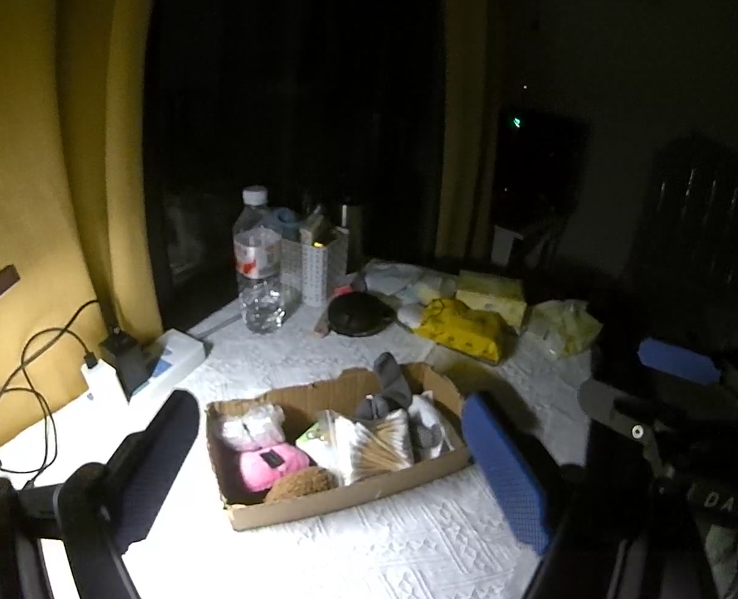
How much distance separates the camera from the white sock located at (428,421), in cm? About 35.9 cm.
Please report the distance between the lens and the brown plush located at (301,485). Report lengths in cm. About 29.3 cm.
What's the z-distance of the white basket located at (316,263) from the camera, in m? About 0.606 m.
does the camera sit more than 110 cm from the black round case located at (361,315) No.
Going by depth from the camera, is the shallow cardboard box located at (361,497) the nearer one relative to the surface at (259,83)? Yes.
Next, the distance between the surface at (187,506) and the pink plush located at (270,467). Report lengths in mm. About 101 mm.
